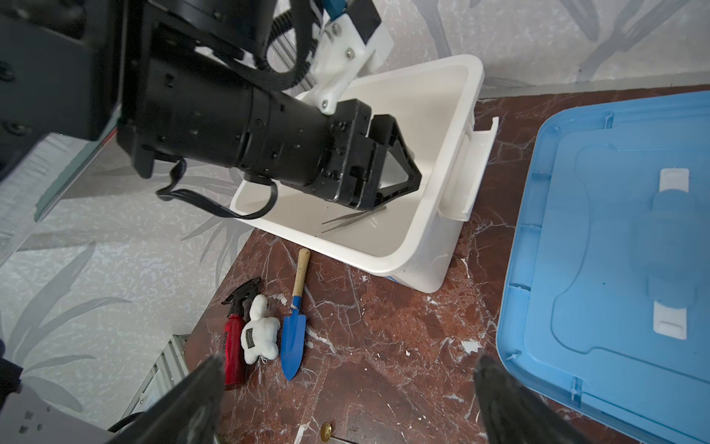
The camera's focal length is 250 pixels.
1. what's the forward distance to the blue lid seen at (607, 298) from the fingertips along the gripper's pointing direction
About 126 mm
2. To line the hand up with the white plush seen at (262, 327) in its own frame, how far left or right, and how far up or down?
140 mm to the left, 259 mm down
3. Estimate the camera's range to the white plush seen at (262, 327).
About 435 mm
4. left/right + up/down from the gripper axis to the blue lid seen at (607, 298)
263 mm to the right, 86 mm down
